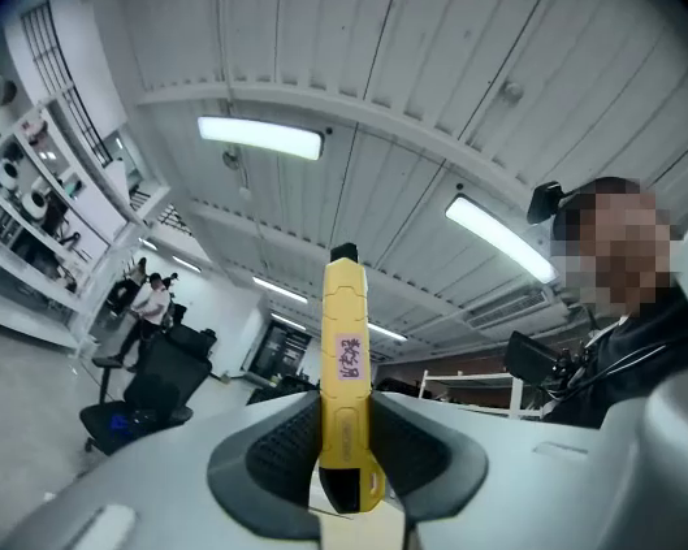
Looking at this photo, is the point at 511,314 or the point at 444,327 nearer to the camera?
the point at 511,314

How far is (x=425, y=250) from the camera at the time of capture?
220.8 centimetres

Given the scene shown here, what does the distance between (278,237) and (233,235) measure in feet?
4.367

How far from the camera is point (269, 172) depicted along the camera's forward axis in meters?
2.020

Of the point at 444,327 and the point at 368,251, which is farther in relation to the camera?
the point at 444,327

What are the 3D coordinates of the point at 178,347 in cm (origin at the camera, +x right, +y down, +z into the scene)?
(-119.1, 49.8, 110.0)

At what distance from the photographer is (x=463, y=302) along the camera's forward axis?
2.724 m

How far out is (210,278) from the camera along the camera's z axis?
15.938 feet

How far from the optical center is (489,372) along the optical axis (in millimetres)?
2610

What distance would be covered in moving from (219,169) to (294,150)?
1.588 metres

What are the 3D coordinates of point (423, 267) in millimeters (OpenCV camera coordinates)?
(1032, -113, 2461)

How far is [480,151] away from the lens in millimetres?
1158

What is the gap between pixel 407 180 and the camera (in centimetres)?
160.7

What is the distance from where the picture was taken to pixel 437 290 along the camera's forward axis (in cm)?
273.6

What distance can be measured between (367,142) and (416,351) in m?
5.369

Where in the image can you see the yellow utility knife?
(344, 329)

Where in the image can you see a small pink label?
(350,355)

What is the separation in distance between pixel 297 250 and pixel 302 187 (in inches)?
39.62

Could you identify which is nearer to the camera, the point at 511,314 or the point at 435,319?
the point at 511,314
